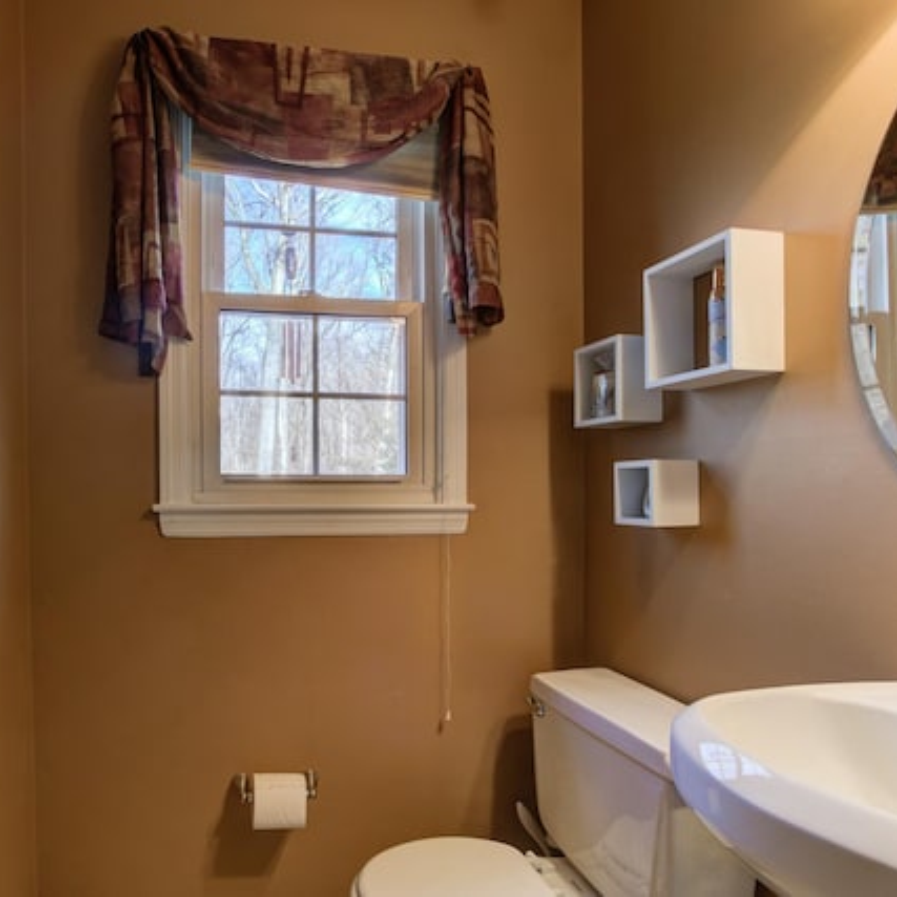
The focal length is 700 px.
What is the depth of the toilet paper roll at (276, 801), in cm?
157.1
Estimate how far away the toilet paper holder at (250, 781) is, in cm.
164.1
